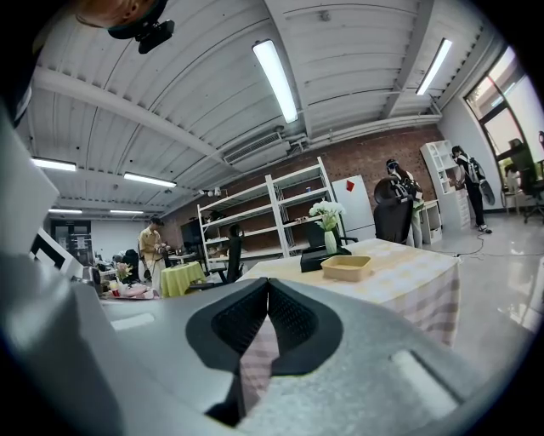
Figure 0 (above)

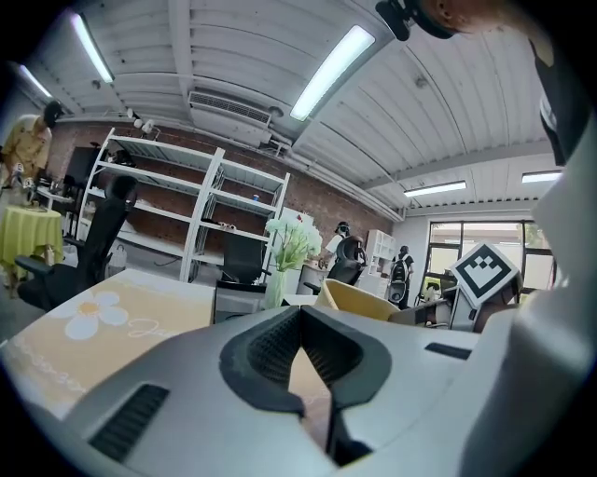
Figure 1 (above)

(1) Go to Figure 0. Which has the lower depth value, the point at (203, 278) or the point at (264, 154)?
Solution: the point at (203, 278)
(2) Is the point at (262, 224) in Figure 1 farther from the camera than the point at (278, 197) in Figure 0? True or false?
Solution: false
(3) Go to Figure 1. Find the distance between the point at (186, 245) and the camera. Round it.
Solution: 1.4 m
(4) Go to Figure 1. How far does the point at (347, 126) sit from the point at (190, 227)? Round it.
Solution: 2.5 m
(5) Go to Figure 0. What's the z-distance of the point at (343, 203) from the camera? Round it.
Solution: 1.9 m
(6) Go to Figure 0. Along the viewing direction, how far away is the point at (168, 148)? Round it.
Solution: 2.0 m
